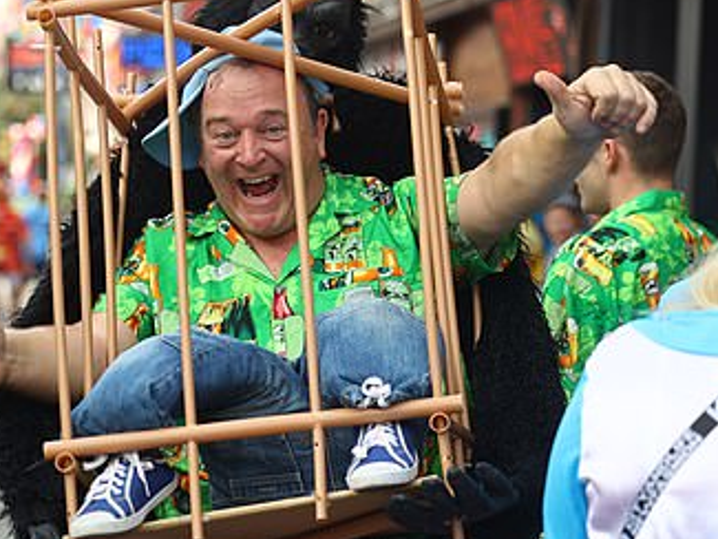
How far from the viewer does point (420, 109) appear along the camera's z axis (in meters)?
3.18

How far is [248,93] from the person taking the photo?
3.51 meters

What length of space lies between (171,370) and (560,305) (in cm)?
189

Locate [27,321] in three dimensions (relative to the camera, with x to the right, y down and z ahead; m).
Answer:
(-0.60, 0.09, 3.71)

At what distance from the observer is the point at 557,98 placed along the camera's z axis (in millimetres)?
3144

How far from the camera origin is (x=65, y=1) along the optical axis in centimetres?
315

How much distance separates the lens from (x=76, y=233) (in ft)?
12.3

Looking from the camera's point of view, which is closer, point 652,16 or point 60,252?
point 60,252

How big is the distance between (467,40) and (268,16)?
47.4 feet

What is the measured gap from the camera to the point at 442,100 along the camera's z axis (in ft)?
11.8

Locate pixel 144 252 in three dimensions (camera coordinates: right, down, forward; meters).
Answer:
(-0.39, -0.03, 3.66)

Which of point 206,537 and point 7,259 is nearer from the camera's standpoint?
point 206,537

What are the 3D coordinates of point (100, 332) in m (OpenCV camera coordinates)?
(-0.45, 0.11, 3.53)

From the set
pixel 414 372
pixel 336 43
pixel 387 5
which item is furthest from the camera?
pixel 387 5

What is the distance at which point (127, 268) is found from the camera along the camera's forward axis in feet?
12.0

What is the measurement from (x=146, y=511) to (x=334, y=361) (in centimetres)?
38

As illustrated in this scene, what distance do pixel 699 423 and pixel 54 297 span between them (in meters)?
1.19

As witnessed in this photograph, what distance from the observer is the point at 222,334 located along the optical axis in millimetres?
3459

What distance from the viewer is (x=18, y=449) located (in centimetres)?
360

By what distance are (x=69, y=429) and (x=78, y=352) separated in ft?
1.28

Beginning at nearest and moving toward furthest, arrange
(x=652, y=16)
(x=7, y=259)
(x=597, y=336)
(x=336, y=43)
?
(x=336, y=43) < (x=597, y=336) < (x=652, y=16) < (x=7, y=259)

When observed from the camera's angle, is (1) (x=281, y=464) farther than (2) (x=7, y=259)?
No

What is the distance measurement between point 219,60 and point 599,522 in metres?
1.23
